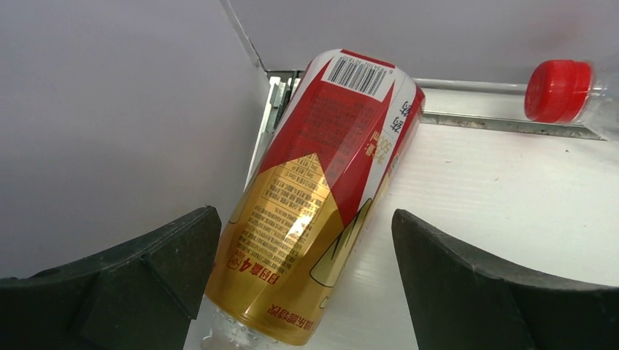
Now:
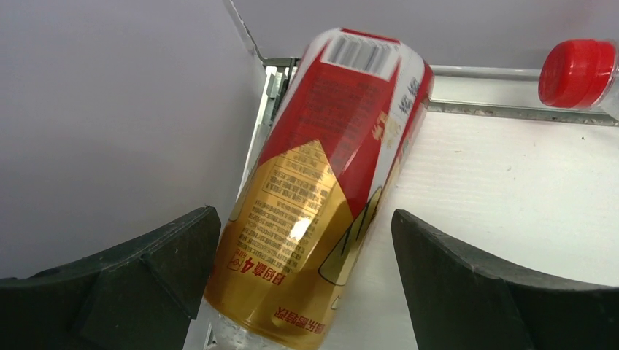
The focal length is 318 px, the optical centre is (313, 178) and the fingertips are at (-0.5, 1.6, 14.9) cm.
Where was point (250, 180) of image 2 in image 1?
[250, 186]
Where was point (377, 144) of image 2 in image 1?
[368, 160]
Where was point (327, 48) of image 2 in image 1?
[327, 67]
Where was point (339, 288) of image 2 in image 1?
[328, 289]
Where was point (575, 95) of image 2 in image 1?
[556, 111]
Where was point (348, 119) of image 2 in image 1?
[343, 135]
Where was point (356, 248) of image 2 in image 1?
[344, 253]
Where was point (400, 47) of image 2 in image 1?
[395, 71]
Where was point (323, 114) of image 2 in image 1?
[321, 129]
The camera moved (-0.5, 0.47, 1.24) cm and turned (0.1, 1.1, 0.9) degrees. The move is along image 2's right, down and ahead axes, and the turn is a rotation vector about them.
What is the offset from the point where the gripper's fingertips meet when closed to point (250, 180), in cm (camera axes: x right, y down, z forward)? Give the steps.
In image 1: (250, 186)
Lens distortion: small
Without the rotation = (250, 186) rotated by (-0.1, -1.1, -0.9) degrees = (244, 188)
Shift in y = 188 - 180 = 8 px, too small to triangulate
Depth: about 14.4 cm
Right of the camera = (x - centre x) * depth / focal length = (250 - 313) * 14.4 / 318 = -2.9 cm
Down from the camera = (y - centre y) * depth / focal length = (180 - 178) * 14.4 / 318 = 0.1 cm
From the fingertips = (right, down, depth) - fingertips = (-2.9, 0.1, 14.4) - (-0.5, 1.6, 14.9) = (-2.4, -1.5, -0.5) cm
If I closed now, would that point be between the fingertips? maybe
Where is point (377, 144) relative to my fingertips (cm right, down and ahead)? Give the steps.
In image 1: (368, 160)
Lens distortion: small
Without the rotation = (368, 160) rotated by (-0.1, -1.1, -0.9) degrees = (361, 160)
Shift in x = 361 - 377 = -16 px
Pixels from centre = 361 - 313 = 48 px
Depth = (focal length * move right - pixels from centre * move ahead) / shift = (318 * (-0.5) - 48 * 1.24) / (-16) = (-159 - 59.52) / (-16) = -218.52 / (-16) = 13.7 cm
Right of the camera = (x - centre x) * depth / focal length = (377 - 313) * 13.7 / 318 = 2.8 cm
Down from the camera = (y - centre y) * depth / focal length = (144 - 178) * 13.7 / 318 = -1.5 cm
From the fingertips = (right, down, depth) - fingertips = (2.8, -1.5, 13.7) - (-0.5, 1.6, 14.9) = (3.3, -3.1, -1.2) cm
If I closed now, would that point be between the fingertips? no
